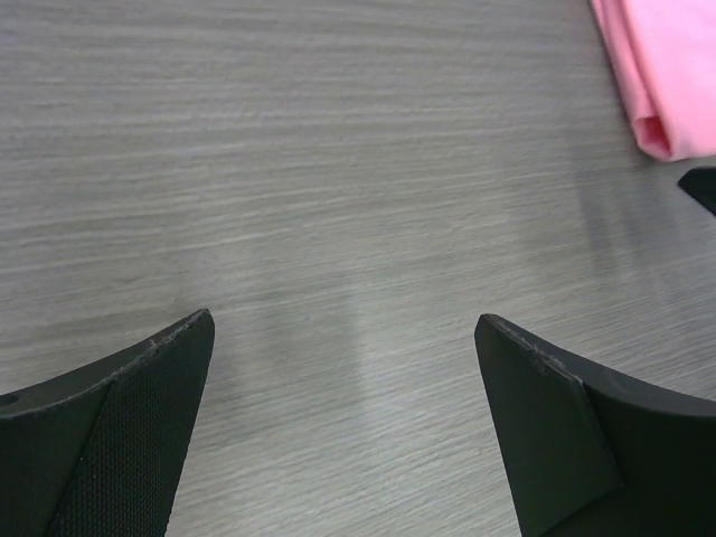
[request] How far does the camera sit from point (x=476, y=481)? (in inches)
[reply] Looks like 10.0 in.
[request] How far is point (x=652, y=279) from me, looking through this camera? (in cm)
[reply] The depth is 33.5 cm.
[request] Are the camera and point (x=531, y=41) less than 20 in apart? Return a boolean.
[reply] True
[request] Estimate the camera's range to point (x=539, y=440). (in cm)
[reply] About 10.4 cm.
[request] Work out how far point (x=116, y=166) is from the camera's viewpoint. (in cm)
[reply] 21.3 cm from the camera.
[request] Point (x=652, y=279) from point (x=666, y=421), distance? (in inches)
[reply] roughly 12.9 in
